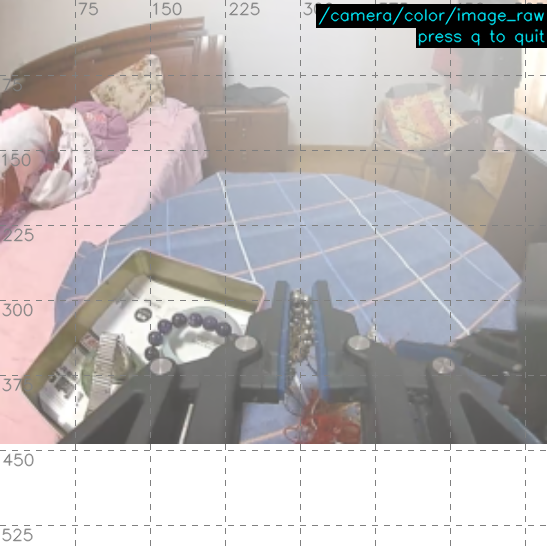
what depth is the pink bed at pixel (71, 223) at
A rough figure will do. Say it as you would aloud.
six hundred twelve millimetres
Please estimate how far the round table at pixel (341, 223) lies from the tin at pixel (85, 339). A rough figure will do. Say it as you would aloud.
three hundred fifty millimetres
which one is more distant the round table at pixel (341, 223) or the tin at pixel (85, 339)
the round table
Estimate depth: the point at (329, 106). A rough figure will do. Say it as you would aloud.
one thousand nine hundred fifty-three millimetres
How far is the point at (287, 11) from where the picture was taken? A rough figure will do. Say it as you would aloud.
one thousand five hundred five millimetres
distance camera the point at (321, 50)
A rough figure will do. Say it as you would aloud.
one thousand six hundred ninety-four millimetres
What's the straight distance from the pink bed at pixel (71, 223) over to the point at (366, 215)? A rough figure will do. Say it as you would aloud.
seven hundred twenty-eight millimetres
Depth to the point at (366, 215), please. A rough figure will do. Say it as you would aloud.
four hundred one millimetres
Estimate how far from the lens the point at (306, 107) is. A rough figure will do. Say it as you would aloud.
one thousand nine hundred forty-seven millimetres
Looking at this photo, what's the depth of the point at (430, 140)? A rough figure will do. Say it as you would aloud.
one thousand two hundred four millimetres
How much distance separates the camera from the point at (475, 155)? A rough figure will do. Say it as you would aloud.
one thousand fifty-four millimetres
